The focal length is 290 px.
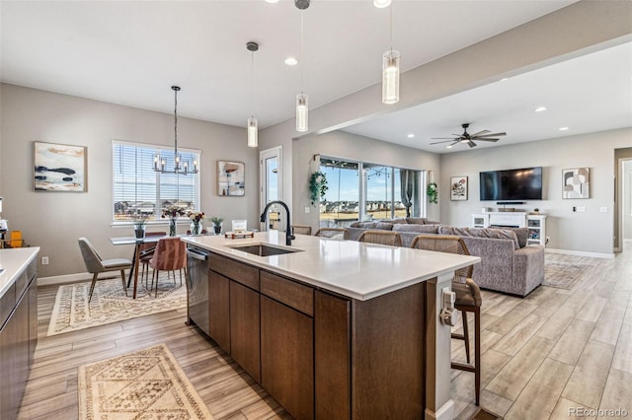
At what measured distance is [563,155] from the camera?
7.39 meters

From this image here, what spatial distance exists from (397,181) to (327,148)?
9.92ft

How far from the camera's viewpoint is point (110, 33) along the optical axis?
2912 mm

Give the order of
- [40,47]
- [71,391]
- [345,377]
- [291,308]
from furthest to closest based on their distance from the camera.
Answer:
[40,47]
[71,391]
[291,308]
[345,377]

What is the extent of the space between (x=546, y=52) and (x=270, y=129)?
4.86 meters

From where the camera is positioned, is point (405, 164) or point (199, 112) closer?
point (199, 112)

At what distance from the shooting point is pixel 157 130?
5.39 m

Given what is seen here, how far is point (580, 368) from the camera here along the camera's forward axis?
2.25 meters

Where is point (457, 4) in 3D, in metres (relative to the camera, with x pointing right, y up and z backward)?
(1.22, 1.77, -2.49)

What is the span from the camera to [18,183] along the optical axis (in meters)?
4.24

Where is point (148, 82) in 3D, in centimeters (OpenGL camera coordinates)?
(-235, 180, -409)

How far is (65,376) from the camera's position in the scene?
2.16 m

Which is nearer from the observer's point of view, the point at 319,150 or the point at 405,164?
the point at 319,150

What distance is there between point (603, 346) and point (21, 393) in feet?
14.7

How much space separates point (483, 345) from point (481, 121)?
495 centimetres

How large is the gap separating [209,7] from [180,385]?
306 cm

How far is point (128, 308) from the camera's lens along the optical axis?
140 inches

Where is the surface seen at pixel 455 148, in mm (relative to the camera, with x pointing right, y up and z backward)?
(4265, 1884, -8867)

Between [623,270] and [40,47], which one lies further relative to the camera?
[623,270]

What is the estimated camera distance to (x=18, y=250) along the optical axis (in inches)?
94.8

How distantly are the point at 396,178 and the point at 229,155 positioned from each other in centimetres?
478

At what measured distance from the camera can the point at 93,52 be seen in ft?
10.8

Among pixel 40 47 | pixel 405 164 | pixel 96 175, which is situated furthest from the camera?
pixel 405 164
